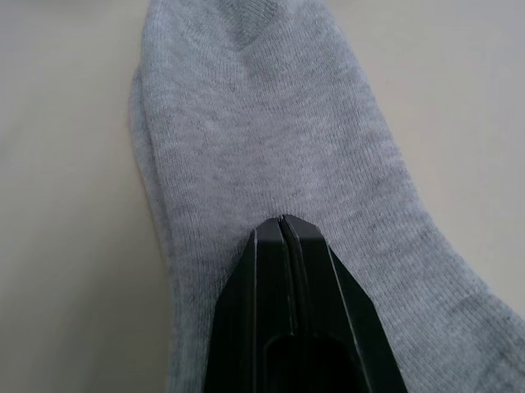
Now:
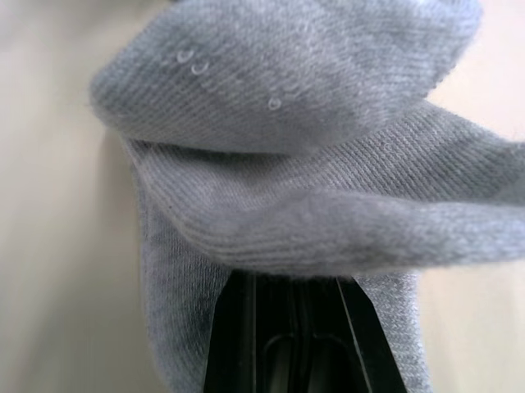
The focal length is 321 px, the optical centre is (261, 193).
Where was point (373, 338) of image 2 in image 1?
on the gripper
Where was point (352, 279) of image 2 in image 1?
on the gripper
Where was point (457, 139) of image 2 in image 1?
moved
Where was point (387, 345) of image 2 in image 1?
on the gripper
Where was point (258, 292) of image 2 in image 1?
moved
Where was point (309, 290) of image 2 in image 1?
moved
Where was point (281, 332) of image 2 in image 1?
on the gripper
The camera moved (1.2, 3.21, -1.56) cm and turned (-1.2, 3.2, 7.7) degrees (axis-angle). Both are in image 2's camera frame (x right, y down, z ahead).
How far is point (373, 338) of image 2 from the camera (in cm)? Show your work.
In image 1: it moves with the camera, so can't triangulate
Estimated depth ≈ 5.8 cm
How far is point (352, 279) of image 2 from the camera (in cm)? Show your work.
In image 1: it moves with the camera, so can't triangulate
Estimated depth ≈ 7.0 cm
